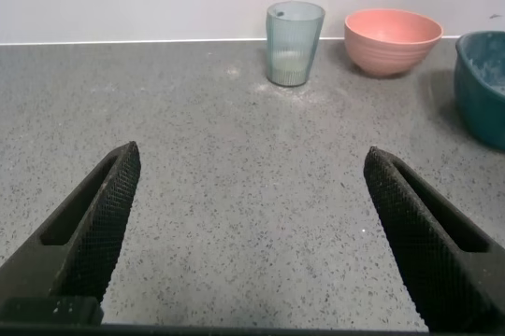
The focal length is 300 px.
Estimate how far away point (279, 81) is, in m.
0.491
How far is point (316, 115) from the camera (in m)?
0.439
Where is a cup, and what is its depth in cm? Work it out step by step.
Pixel: (295, 42)
Edges: (267, 38), (316, 48)
Apparent size = sqrt((316 - 267)^2 + (48 - 38)^2) = 50 px
Physical size: about 7.6 cm
Depth = focal length * physical size / apparent size = 300 * 7.6 / 50 = 45.6 cm
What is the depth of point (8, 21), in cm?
63.1
